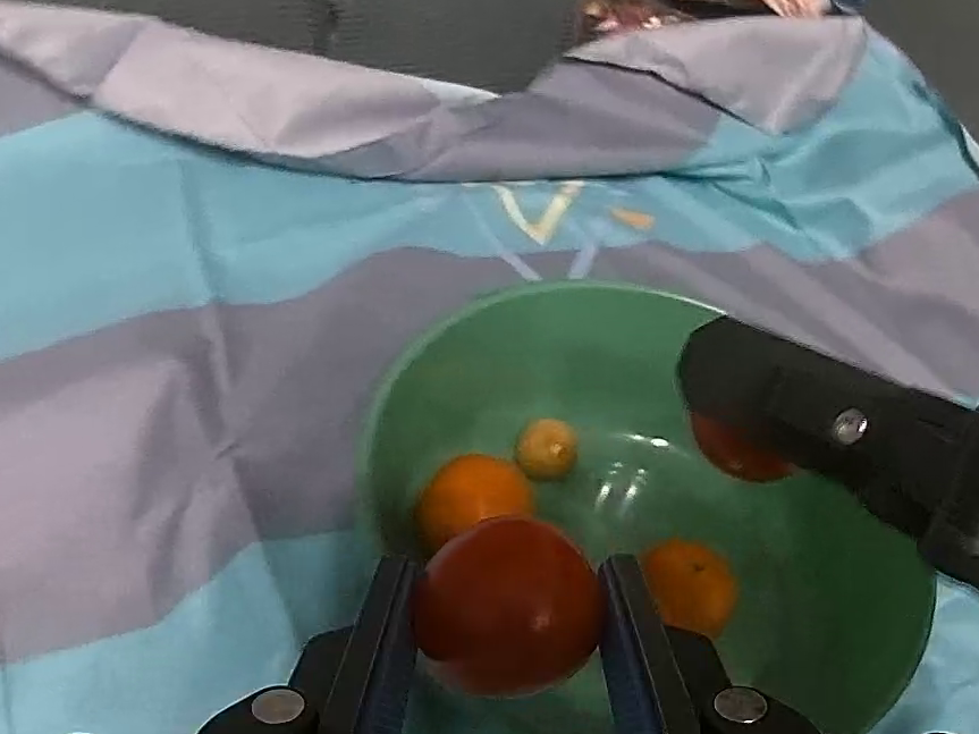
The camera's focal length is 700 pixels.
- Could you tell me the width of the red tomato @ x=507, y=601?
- 30 millimetres
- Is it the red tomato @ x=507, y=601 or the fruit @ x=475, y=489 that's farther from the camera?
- The fruit
